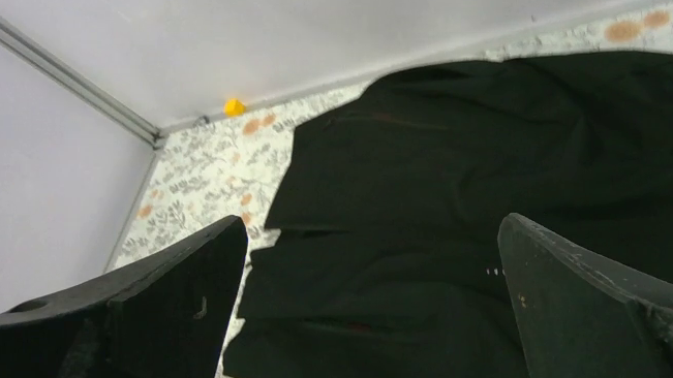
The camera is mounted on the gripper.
Would moving the gripper 40 centimetres in its pointing direction leave it still before the fabric at pixel (609, 144)? Answer: no
How much do the fingers need to go left or right to get in line with the fabric at pixel (609, 144)? (in cm) A rough figure will do. Don't use digits. Answer: twenty-five centimetres right
